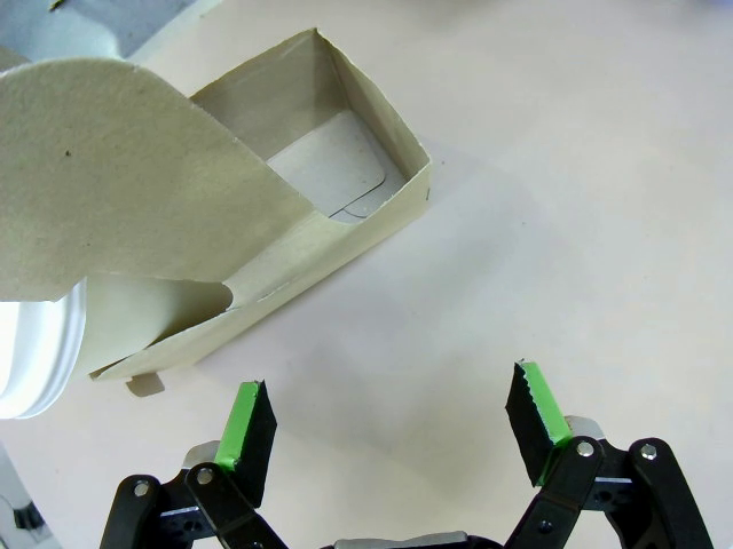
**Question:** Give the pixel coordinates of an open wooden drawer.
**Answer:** No open wooden drawer in view, so I can't say.

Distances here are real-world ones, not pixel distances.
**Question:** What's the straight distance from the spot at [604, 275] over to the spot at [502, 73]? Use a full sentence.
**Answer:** A string stretched from the spot at [604, 275] to the spot at [502, 73] would measure 14.4cm.

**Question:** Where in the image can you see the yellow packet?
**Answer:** No yellow packet in view, so I can't say.

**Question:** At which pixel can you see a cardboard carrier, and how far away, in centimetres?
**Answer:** [367, 228], 19.6cm

